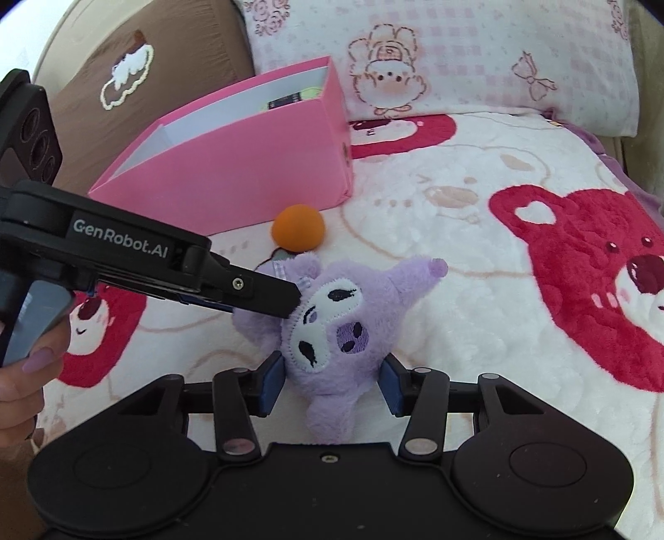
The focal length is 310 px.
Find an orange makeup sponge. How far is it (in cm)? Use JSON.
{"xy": [299, 227], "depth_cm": 23.8}
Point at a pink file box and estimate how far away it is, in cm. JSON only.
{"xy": [233, 183], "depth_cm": 26.3}
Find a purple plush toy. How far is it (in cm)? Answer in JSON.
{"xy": [332, 328], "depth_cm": 12.6}
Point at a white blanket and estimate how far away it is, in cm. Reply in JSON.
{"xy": [477, 258], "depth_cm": 20.1}
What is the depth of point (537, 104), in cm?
31.2
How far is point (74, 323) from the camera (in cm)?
29.2
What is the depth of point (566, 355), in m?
0.138
